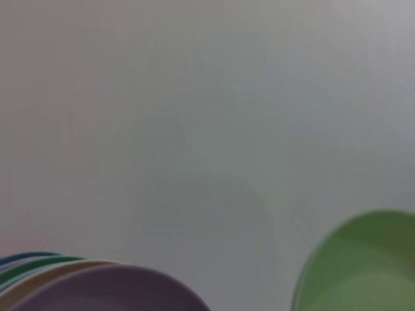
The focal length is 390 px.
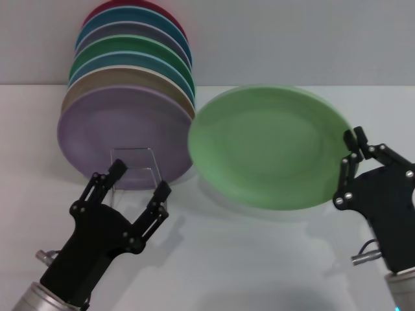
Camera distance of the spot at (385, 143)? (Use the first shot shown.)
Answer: About 60.8 centimetres
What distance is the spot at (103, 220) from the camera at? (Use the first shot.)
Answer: About 46.8 centimetres
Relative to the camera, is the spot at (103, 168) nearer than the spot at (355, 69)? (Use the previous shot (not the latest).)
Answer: Yes
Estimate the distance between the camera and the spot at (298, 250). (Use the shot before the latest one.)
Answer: About 54.3 centimetres
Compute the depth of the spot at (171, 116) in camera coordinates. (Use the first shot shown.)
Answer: About 51.3 centimetres
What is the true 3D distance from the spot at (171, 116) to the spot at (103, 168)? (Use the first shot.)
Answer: About 10.9 centimetres
